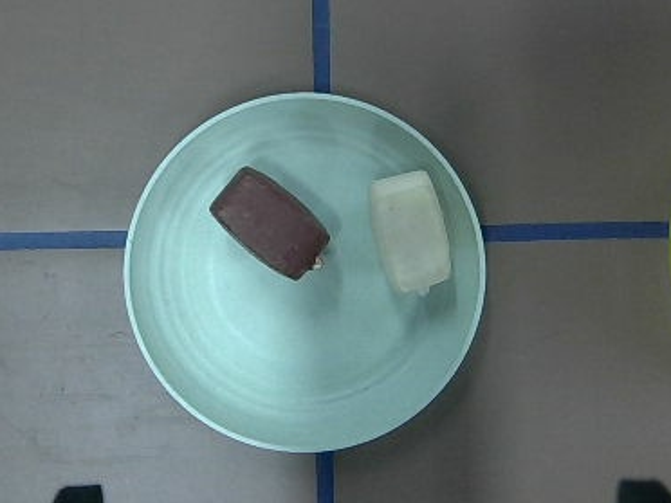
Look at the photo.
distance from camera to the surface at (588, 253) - 50 centimetres
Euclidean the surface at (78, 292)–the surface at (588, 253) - 30 centimetres
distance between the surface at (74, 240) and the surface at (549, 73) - 29 centimetres
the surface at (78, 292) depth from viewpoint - 48 centimetres
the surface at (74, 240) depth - 48 centimetres
